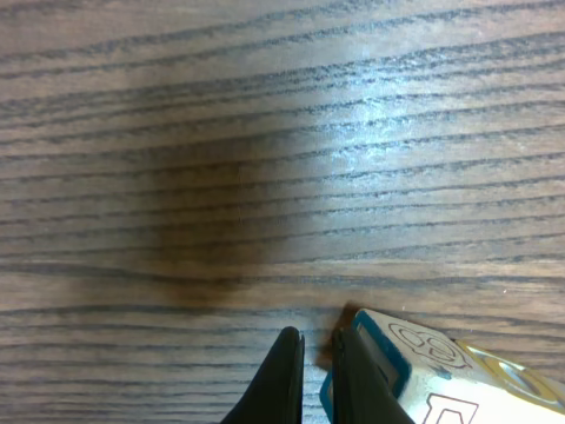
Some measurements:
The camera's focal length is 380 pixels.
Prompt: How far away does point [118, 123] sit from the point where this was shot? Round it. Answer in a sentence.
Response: The distance between the lens and point [118, 123] is 11 centimetres.

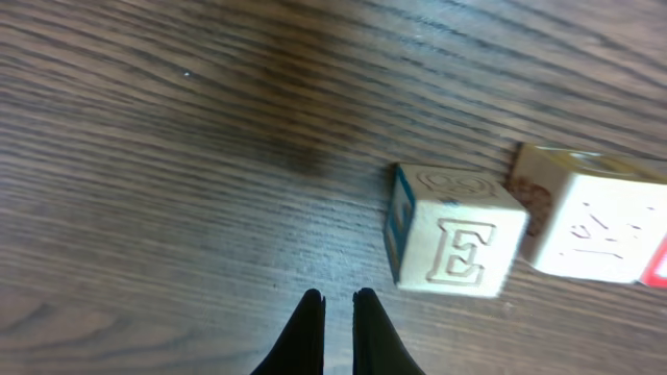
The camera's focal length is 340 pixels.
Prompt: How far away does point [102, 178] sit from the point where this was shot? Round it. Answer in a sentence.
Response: The distance between the lens and point [102, 178] is 12 centimetres.

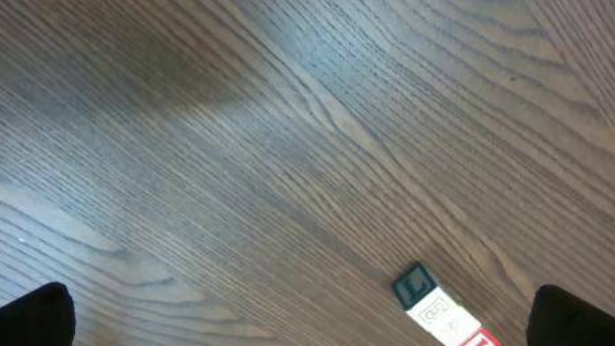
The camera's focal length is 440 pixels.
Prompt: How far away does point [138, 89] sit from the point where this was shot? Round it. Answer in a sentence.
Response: The distance between the lens and point [138, 89] is 24 centimetres.

